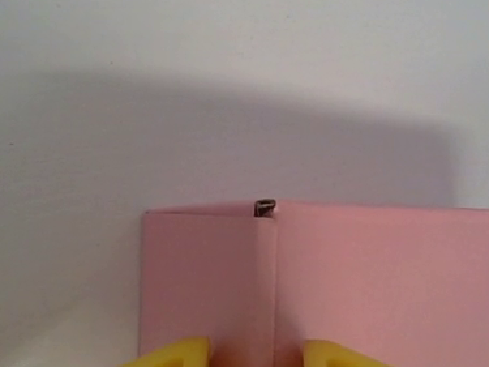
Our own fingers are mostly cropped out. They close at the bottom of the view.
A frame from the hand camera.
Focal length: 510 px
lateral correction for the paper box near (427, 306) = right
